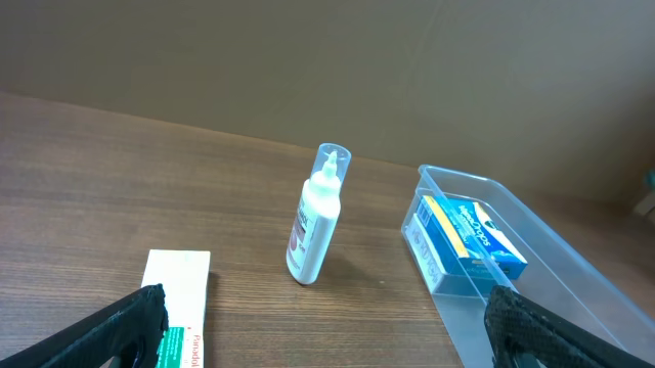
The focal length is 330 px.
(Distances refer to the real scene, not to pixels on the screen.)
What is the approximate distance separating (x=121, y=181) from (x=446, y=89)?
532 mm

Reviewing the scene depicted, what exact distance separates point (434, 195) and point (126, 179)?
36.8 cm

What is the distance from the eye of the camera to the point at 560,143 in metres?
0.702

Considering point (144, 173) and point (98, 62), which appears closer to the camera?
point (144, 173)

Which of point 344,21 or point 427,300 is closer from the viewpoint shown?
point 427,300

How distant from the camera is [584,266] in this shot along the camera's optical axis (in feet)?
1.079

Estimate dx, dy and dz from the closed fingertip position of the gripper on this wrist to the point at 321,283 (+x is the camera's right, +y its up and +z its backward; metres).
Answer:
(-0.006, -0.068, -0.245)

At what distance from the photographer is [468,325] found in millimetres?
303

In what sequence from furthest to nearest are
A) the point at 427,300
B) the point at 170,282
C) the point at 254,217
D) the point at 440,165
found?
the point at 440,165 > the point at 254,217 > the point at 427,300 > the point at 170,282

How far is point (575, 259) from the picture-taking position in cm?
33.8

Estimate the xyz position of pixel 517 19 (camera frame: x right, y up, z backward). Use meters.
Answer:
(0.314, 0.275, -0.548)

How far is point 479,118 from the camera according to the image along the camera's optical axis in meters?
0.641

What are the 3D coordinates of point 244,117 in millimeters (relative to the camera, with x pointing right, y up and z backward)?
(-146, 117, -573)

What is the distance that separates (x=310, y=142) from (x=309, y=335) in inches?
15.50

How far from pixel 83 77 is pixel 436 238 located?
1.833 ft

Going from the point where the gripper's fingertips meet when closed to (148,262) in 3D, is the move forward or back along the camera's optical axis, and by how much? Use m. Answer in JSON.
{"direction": "forward", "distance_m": 0.176}

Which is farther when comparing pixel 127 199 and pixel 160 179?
pixel 160 179

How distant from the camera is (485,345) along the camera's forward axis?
279 mm

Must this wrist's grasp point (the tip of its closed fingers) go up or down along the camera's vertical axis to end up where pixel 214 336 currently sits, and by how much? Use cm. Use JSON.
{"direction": "down", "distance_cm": 8.6}

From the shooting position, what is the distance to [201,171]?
459mm

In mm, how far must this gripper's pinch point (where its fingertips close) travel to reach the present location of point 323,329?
220

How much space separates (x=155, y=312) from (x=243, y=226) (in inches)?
11.72

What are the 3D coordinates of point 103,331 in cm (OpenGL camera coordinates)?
(-4.8, -3.1, -7.0)

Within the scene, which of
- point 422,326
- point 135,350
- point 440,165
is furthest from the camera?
point 440,165

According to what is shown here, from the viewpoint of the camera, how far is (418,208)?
1.378 feet

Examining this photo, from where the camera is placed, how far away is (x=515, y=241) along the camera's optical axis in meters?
0.416
